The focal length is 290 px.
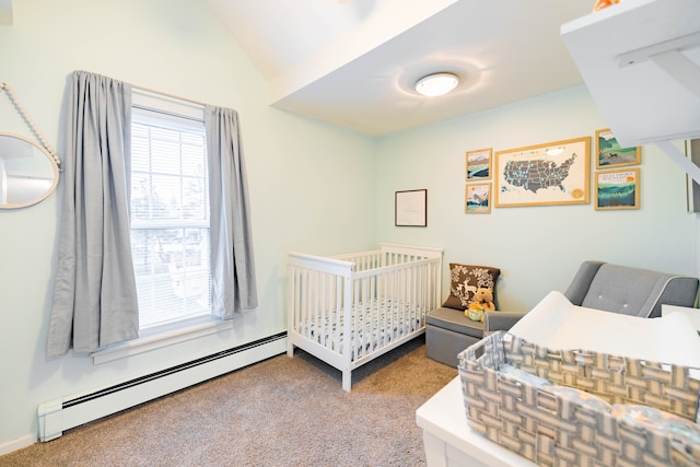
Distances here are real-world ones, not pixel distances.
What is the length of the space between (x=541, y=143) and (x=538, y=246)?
2.71 feet

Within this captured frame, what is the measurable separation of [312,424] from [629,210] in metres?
2.51

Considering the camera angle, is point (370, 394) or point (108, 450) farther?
point (370, 394)

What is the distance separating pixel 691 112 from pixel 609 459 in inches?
34.9

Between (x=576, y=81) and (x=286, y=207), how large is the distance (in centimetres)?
243

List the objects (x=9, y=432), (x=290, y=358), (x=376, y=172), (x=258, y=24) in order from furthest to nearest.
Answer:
(x=376, y=172) > (x=290, y=358) > (x=258, y=24) > (x=9, y=432)

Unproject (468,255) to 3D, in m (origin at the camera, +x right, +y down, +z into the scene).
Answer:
(1.13, 0.21, 2.74)

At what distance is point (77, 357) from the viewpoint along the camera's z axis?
1.67 meters

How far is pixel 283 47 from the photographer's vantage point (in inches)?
83.7

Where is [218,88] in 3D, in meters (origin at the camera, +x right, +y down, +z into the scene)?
(-0.99, -1.10, 2.17)

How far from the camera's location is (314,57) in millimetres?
2037

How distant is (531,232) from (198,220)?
8.66ft

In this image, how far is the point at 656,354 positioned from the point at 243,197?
229cm

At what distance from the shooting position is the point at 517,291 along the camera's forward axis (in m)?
2.46

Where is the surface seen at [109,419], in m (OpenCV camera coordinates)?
(-1.45, 1.12, 1.74)

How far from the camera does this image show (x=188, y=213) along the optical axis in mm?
2109

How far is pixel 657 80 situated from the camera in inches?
24.4

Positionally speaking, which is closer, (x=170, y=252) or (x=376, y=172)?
(x=170, y=252)

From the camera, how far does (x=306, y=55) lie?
81.7 inches

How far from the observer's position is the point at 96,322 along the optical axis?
1.63m

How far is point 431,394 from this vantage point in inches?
77.9

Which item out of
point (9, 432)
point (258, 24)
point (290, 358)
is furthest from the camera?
point (290, 358)

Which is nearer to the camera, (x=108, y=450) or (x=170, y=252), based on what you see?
(x=108, y=450)
